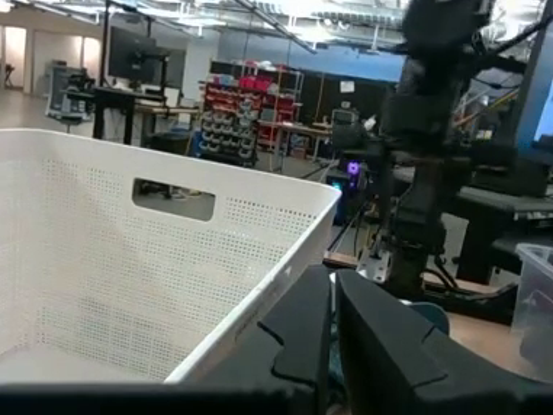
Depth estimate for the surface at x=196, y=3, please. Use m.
About 5.057m.

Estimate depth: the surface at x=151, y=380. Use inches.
17.1in, roughly.

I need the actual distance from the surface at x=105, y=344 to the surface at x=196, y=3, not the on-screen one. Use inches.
Around 205.0in, point to point.

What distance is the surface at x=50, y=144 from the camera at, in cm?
It's roughly 44.7cm from the lens.

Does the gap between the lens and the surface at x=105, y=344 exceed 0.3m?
yes

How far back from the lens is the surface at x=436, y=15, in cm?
The depth is 41.4cm.

